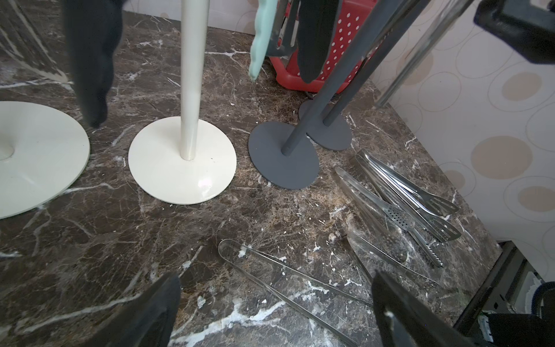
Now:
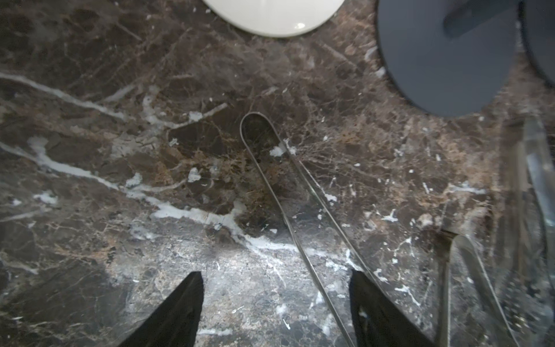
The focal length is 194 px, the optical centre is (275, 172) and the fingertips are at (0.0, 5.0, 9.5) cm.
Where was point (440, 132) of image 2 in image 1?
[310, 193]
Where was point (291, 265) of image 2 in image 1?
[285, 315]
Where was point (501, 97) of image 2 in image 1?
[322, 165]
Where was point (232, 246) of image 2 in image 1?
[245, 332]
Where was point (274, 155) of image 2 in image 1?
[241, 256]
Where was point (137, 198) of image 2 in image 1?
[170, 345]
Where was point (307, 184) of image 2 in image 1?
[267, 259]
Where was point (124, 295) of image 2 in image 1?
out of view
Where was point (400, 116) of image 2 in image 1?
[289, 197]
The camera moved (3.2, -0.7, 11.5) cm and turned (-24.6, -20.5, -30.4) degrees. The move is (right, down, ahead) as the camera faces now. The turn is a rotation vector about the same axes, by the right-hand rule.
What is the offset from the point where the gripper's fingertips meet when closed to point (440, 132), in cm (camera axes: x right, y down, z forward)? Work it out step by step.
Match in image 1: (310, 193)
Lens distortion: small
Without the rotation = (310, 193) rotated by (24.6, 20.5, 30.4) degrees = (395, 146)
Shift in x = 395 - 440 = -45 px
Pixels from centre = 395 - 275 = 120 px
Depth = (focal length × move right - pixels from centre × move ahead) / shift = (194 × 3.2 - 120 × 11.5) / (-45) = (620.8 - 1380) / (-45) = -759.2 / (-45) = 16.9 cm
Right of the camera ≈ 14.5 cm
Down from the camera ≈ -3.3 cm
From the fingertips = (right, down, depth) - fingertips = (14.5, -3.3, 16.9) - (0.0, 5.0, 9.5) = (14.5, -8.3, 7.4) cm
Would closing now pinch that exact spot? no
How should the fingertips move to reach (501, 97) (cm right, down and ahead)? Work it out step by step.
Match in image 1: (322, 165)
Lens distortion: small
Without the rotation = (322, 165) rotated by (24.6, 20.5, 30.4) degrees = (434, 124)
Shift in x = 434 - 501 = -67 px
Pixels from centre = 434 - 275 = 159 px
Depth = (focal length × move right - pixels from centre × move ahead) / shift = (194 × 3.2 - 159 × 11.5) / (-67) = (620.8 - 1828.5) / (-67) = -1207.7 / (-67) = 18.0 cm
Right of the camera ≈ 21.1 cm
Down from the camera ≈ -6.6 cm
From the fingertips = (right, down, depth) - fingertips = (21.1, -6.6, 18.0) - (0.0, 5.0, 9.5) = (21.1, -11.6, 8.5) cm
Would closing now pinch that exact spot? no
